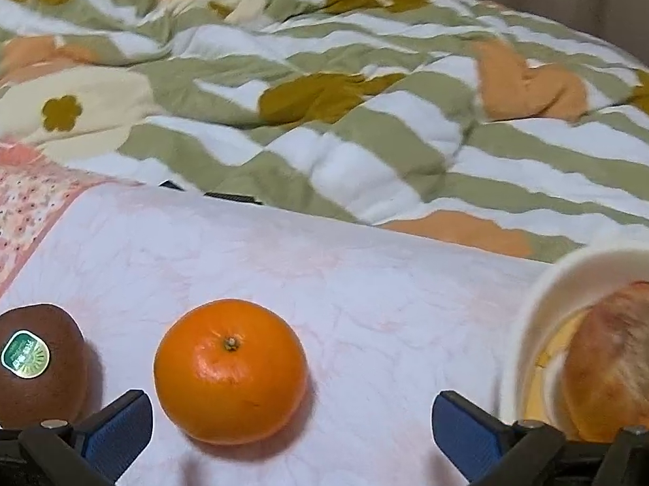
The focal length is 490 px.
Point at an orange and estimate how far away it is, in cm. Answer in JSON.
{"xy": [231, 371], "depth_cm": 17.0}
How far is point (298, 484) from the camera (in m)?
0.18
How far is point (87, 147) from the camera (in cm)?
62.6
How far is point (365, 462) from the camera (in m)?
0.19
